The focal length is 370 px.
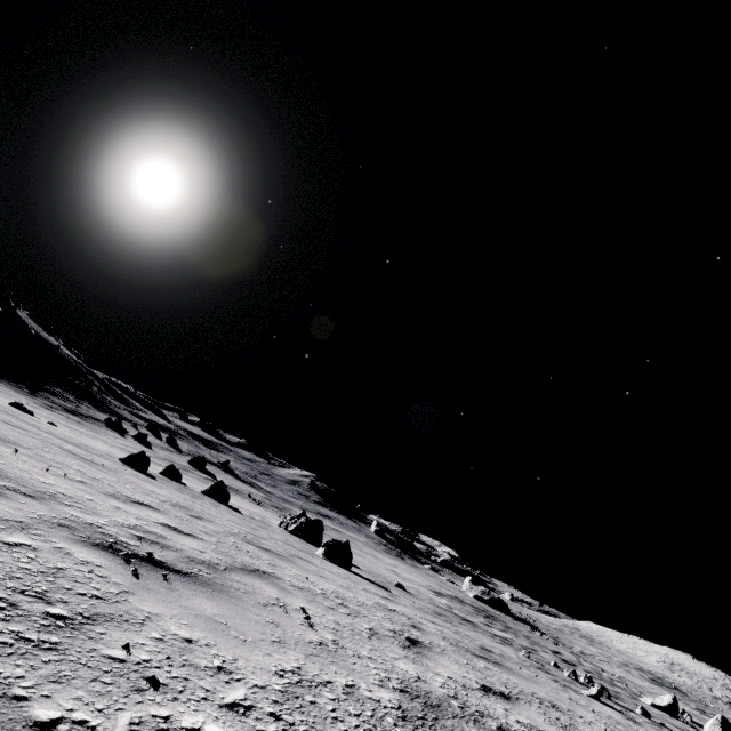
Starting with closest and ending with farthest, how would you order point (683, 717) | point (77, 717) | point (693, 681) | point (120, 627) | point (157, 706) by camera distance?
point (77, 717), point (157, 706), point (120, 627), point (683, 717), point (693, 681)

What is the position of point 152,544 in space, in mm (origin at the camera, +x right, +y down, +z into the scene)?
(-1999, 1677, 3430)

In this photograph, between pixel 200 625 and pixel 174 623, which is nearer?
pixel 174 623

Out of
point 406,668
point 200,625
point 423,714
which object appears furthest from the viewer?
point 406,668

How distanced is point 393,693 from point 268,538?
7.51m

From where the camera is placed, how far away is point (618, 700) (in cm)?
1138

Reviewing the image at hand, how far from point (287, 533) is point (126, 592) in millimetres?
15000

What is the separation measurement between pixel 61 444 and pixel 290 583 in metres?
6.29

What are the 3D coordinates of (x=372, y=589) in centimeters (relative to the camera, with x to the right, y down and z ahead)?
(18, 532, 866)

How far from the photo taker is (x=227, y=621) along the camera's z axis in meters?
2.42

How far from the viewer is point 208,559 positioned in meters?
3.88

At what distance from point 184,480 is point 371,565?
12469 mm

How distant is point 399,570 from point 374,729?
32.9 meters

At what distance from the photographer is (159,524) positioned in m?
4.42

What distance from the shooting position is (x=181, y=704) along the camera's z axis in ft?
4.56

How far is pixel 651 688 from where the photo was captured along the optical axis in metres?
40.9

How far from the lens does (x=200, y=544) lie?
14.5 feet

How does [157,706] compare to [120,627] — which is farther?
[120,627]

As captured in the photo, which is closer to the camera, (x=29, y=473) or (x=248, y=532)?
(x=29, y=473)

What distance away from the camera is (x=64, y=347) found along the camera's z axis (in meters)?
63.0

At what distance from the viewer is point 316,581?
18.7 feet

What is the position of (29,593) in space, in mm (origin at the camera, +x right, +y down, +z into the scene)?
(-1524, 1033, 1656)

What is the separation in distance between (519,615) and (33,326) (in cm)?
8760
